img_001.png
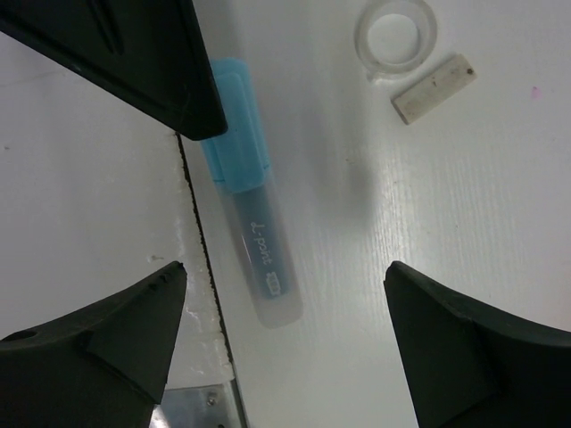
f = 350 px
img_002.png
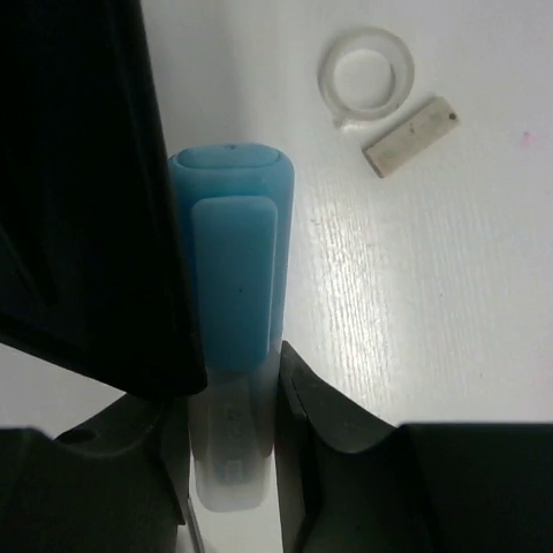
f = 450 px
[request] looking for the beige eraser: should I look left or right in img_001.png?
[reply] right
